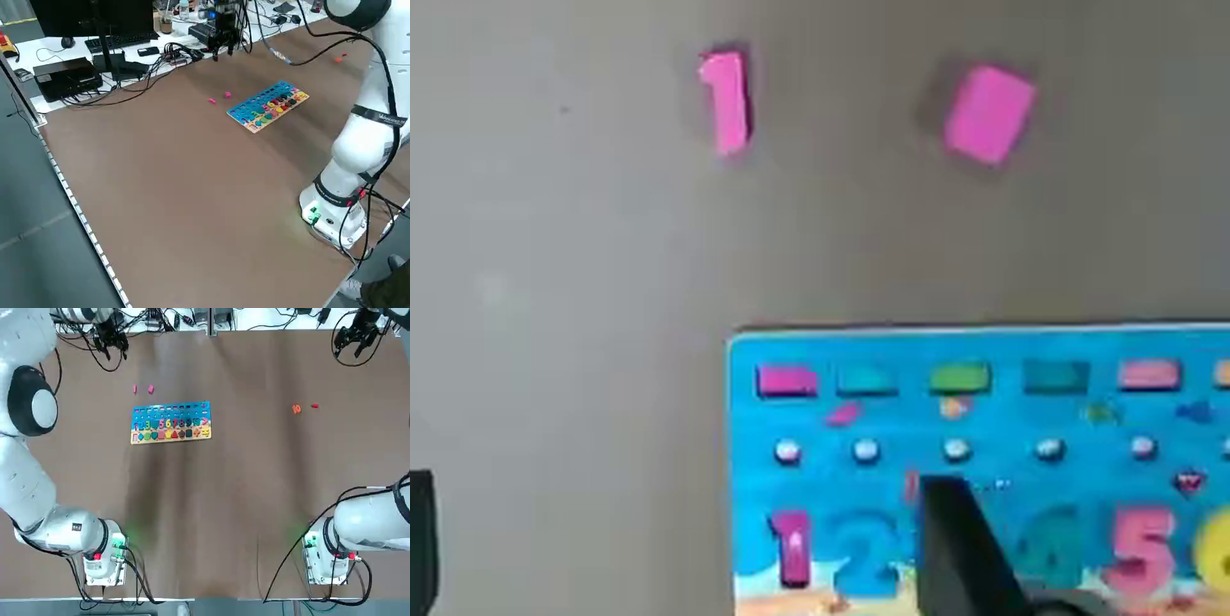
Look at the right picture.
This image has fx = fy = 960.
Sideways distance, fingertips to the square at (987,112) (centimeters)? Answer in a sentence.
The left-right offset of the square at (987,112) with respect to the end effector is 10.0 cm to the right.
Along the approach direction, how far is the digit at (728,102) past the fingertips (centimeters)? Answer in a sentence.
Looking down the gripper's axis, the fingertips are behind the digit at (728,102) by 21.3 cm.
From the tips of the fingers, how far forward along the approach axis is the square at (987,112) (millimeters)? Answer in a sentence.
For the fingertips to be even with the square at (987,112), the arm must advance 211 mm.
